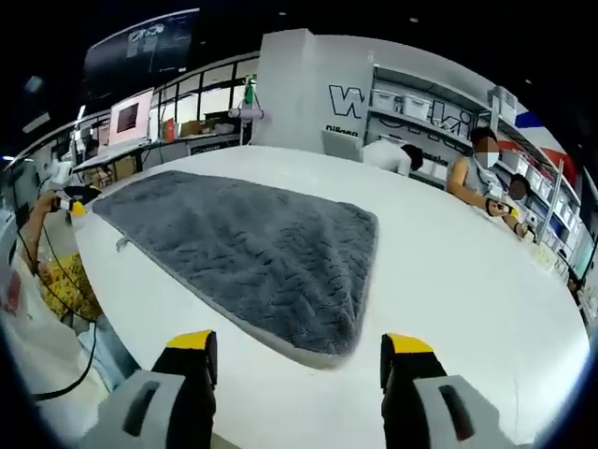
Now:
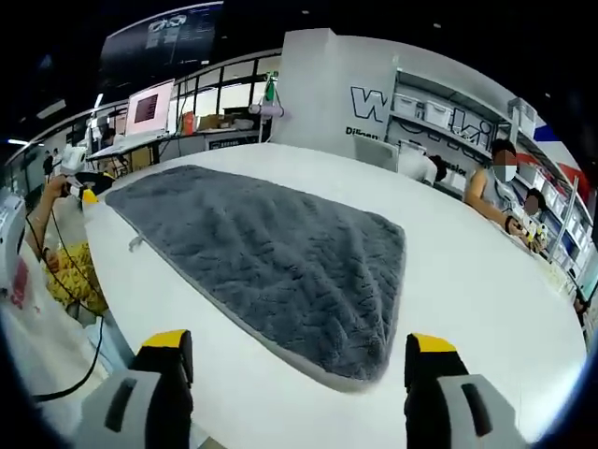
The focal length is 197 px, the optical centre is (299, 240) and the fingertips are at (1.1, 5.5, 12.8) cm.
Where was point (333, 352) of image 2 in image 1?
[300, 329]
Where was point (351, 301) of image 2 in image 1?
[320, 282]
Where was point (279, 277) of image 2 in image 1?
[252, 263]
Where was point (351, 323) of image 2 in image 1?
[318, 300]
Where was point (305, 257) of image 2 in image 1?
[276, 245]
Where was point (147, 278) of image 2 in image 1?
[132, 273]
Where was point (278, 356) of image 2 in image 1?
[250, 334]
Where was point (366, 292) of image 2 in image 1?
[334, 272]
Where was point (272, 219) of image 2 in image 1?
[247, 214]
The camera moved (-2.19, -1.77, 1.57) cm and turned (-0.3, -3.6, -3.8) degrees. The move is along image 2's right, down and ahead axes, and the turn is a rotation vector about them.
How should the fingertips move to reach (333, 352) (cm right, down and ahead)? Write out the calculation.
In image 1: (300, 329)
Lens distortion: too large to triangulate
Depth by eye ≈ 14.6 cm
Right of the camera ≈ 2.8 cm
Down from the camera ≈ 9.5 cm
Offset = (right, down, depth) - fingertips = (2.8, 9.5, 14.6) - (1.1, 5.5, 12.8) = (1.7, 4.0, 1.8) cm
Between the fingers? no
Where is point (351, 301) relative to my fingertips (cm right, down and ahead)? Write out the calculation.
In image 1: (320, 282)
Lens distortion: too large to triangulate
Depth by eye ≈ 19.2 cm
Right of the camera ≈ 5.4 cm
Down from the camera ≈ 6.3 cm
Offset = (right, down, depth) - fingertips = (5.4, 6.3, 19.2) - (1.1, 5.5, 12.8) = (4.3, 0.8, 6.4) cm
Between the fingers? no
